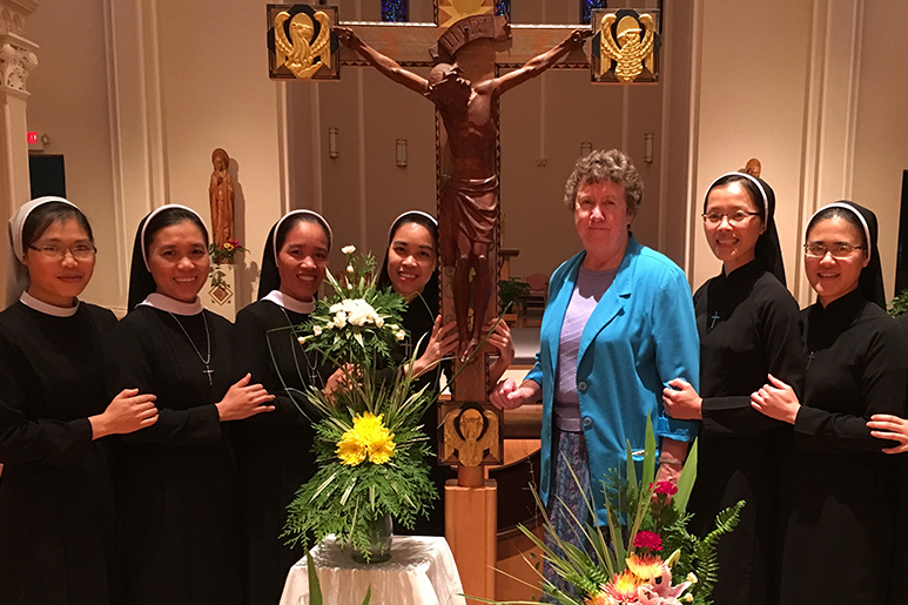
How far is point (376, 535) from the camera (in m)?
2.564
